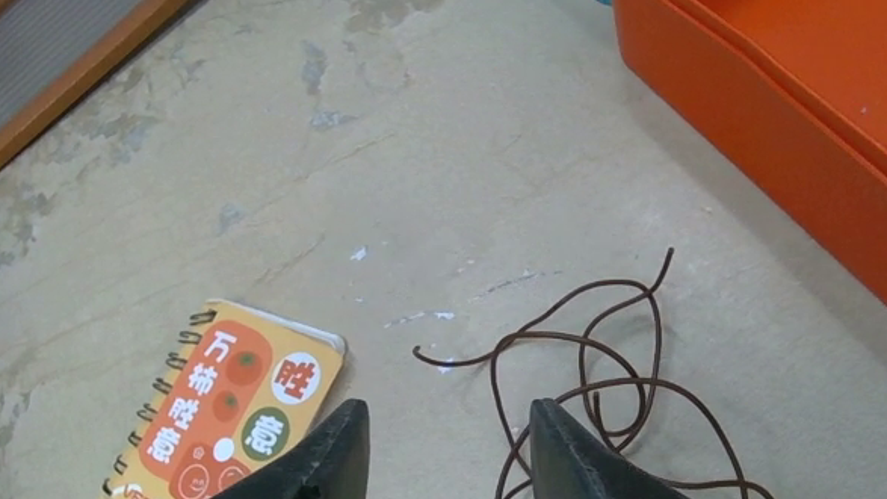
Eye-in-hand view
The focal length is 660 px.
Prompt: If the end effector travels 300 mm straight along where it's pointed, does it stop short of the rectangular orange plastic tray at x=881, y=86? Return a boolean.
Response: False

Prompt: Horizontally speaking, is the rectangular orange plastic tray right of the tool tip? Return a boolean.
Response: True

